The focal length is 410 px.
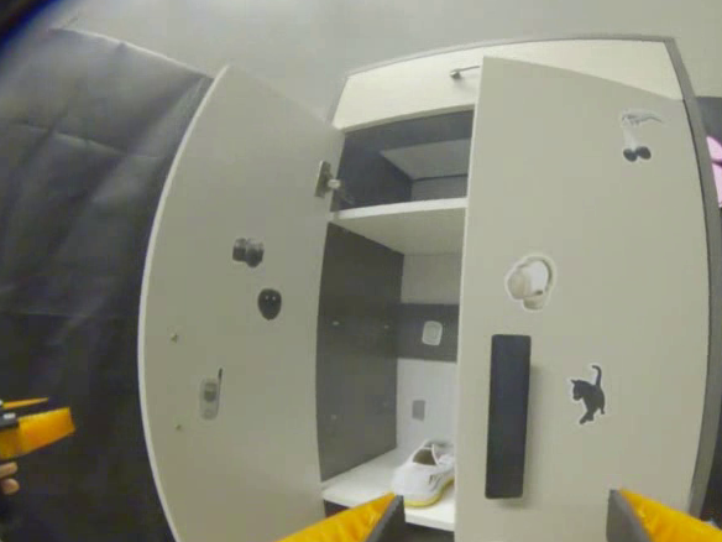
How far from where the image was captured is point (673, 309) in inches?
11.28

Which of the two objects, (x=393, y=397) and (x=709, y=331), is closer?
(x=709, y=331)

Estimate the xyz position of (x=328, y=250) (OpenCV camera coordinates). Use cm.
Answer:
(-5.0, -3.5, 59.3)

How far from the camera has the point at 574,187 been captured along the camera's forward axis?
0.340 meters

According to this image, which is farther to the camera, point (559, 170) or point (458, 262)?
point (458, 262)

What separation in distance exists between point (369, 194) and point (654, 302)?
48.7cm

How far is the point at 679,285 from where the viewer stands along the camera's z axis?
0.289m

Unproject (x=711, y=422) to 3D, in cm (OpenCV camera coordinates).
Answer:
(33.0, 16.2, 24.3)

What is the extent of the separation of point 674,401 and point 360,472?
19.67 inches

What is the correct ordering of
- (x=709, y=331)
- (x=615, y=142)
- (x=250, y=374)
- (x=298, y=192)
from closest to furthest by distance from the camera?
(x=709, y=331), (x=615, y=142), (x=250, y=374), (x=298, y=192)

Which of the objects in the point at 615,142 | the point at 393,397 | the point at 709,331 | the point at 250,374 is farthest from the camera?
the point at 393,397

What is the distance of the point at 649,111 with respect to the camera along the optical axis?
339mm

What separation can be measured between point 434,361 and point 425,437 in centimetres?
17.2

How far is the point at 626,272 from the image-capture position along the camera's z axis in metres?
0.308

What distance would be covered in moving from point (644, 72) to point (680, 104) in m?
0.095

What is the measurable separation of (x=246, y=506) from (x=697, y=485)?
50.6 cm

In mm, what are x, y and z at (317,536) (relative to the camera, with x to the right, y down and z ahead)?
(-23, 93, 102)

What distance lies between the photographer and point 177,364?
355 mm

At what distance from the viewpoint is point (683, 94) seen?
33.8 centimetres

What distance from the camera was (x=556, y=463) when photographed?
0.288m

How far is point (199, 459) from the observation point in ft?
1.142

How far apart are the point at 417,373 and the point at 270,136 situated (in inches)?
21.09

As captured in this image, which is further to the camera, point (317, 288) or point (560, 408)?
point (317, 288)
